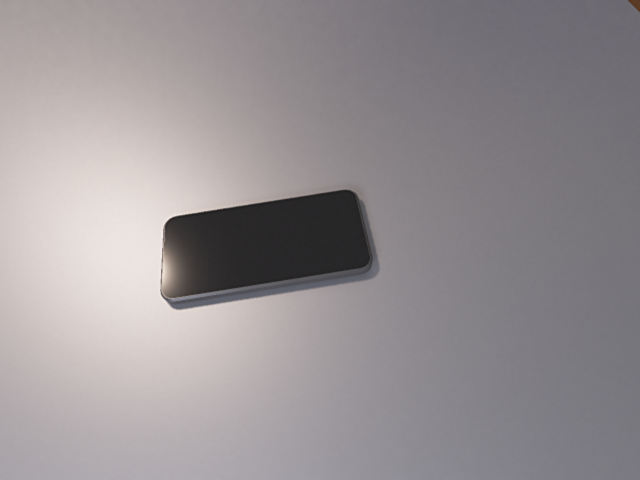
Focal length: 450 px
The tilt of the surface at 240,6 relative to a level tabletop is 0 deg.
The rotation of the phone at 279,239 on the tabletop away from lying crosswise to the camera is 8 deg.
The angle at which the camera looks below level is 59 deg.
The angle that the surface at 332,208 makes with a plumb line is 90 deg.
